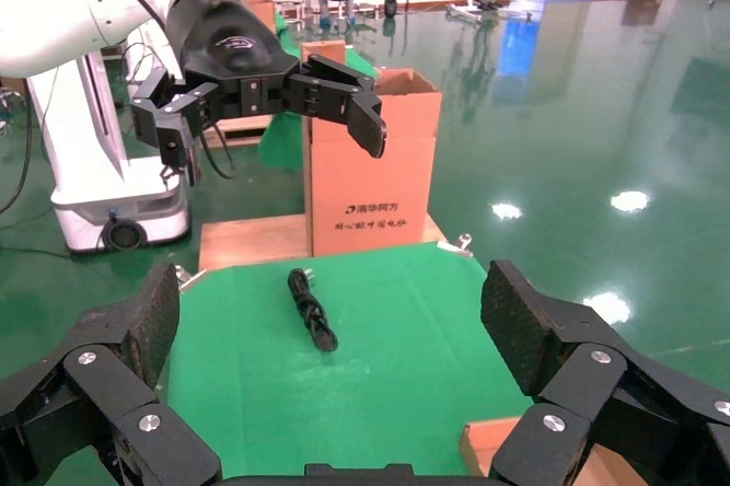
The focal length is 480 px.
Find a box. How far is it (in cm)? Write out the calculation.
Location: (366, 192)
Endpoints: (308, 164), (433, 158)
Span in pixels = √((433 − 308)² + (164 − 158)²) = 125 px
Actual span ≈ 39.8 cm
Distance from the camera = focal length × actual span / span in pixels = 480 × 39.8 / 125 = 152.8 cm
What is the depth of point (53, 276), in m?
2.201
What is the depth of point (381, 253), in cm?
100.4
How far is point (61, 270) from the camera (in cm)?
224.1
